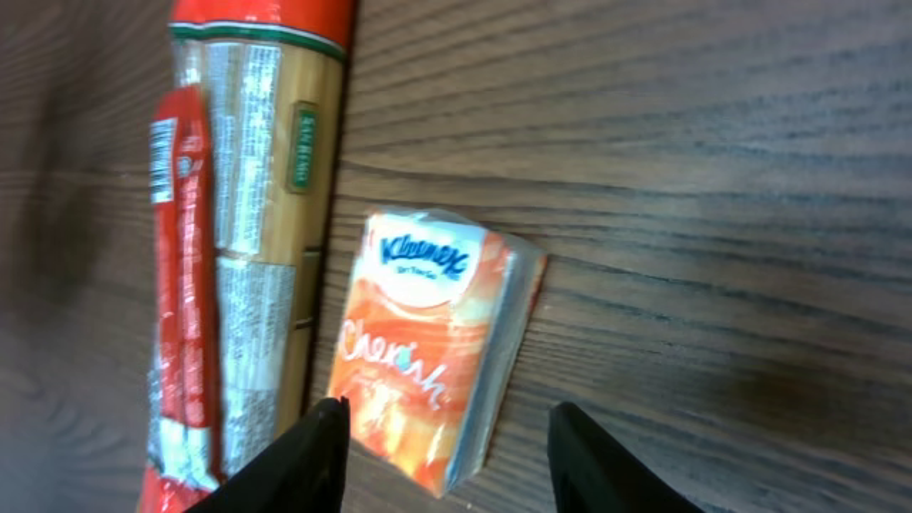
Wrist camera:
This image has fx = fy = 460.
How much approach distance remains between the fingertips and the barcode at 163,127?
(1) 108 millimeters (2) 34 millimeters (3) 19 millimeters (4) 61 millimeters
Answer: (1) 108 millimeters
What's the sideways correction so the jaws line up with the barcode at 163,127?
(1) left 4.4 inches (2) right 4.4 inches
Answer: (1) left 4.4 inches
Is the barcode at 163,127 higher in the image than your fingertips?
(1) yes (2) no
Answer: (1) yes
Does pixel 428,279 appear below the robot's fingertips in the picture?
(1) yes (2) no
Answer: (2) no
